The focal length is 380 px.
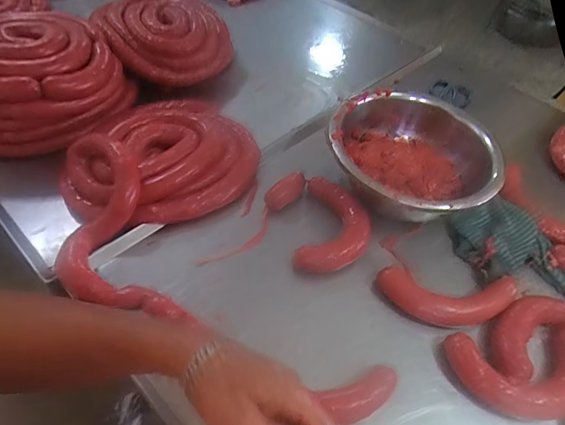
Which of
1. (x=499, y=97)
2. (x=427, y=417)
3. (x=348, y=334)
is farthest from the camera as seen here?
(x=499, y=97)

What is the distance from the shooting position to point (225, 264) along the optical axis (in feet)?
1.91

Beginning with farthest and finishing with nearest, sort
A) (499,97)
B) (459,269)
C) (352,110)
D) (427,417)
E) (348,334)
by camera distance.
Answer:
(499,97)
(352,110)
(459,269)
(348,334)
(427,417)

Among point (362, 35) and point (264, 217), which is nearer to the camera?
point (264, 217)

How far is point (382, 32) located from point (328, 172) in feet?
2.00

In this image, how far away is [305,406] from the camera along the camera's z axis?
0.917 feet

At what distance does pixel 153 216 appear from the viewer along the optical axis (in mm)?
606

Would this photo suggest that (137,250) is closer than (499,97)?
Yes

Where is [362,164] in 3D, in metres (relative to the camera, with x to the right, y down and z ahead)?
(0.138, -0.084, 0.664)

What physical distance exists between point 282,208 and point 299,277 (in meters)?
0.13

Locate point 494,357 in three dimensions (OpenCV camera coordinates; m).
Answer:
(0.290, 0.197, 0.520)

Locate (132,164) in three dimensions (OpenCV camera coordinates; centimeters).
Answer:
(-23.0, -7.4, 58.5)

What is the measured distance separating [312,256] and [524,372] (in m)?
0.31

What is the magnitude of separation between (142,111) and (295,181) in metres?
0.31

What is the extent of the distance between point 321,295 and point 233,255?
0.485 ft

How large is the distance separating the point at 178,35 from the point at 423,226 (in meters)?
0.60

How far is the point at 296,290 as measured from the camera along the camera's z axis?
1.832 feet

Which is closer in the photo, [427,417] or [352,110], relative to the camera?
[427,417]

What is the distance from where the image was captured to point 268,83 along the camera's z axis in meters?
0.84

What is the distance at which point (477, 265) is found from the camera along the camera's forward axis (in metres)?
0.60

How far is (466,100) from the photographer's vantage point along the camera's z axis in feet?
3.02

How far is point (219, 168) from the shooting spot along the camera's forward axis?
64.9 cm

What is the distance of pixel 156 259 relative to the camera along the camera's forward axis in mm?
578
